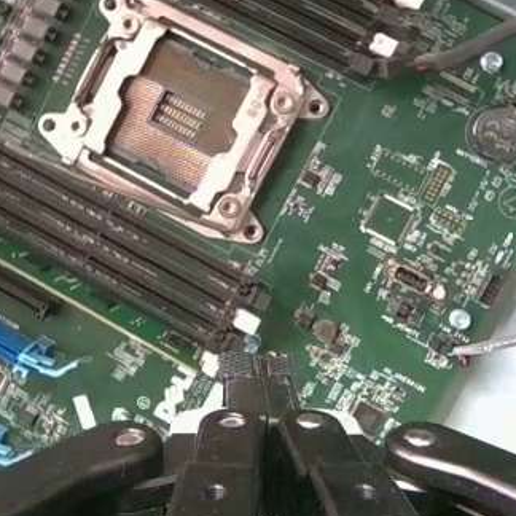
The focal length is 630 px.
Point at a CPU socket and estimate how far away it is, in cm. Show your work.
Location: (179, 120)
Edges: (87, 70), (270, 162)
Size in pixels = sqrt((270 - 87)^2 + (162 - 70)^2) = 205 px
Real size ≈ 8.4 cm
Distance = focal length * real size / size in pixels = 630 * 8.4 / 205 = 25.8 cm
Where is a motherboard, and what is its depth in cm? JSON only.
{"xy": [125, 148], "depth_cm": 25.6}
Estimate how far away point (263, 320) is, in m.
0.252
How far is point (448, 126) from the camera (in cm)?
24.6
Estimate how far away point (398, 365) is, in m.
0.247
